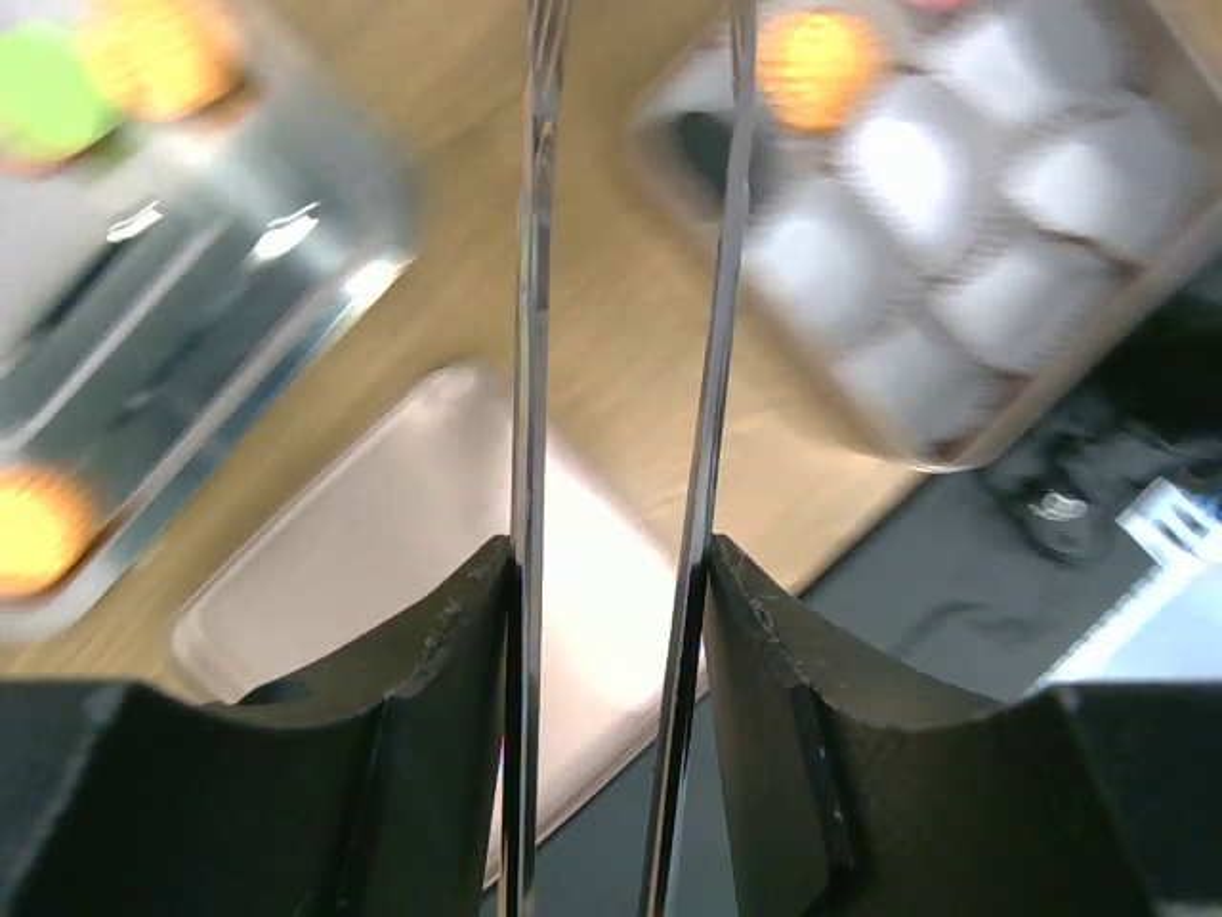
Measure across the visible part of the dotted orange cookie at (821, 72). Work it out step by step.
True size ~ 5.1 cm
Edge pixels: (758, 72), (879, 72)
Apparent size = 879 - 758 = 121 px
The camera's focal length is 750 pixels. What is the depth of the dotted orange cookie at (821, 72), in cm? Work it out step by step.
Depth = focal length * true size / apparent size = 750 * 5.1 / 121 = 31.6 cm
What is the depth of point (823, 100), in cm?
30.9
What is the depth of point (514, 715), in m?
0.138
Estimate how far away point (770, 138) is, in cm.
31.0
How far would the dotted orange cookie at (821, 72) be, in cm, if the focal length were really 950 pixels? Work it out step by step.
Depth = focal length * true size / apparent size = 950 * 5.1 / 121 = 40.0 cm
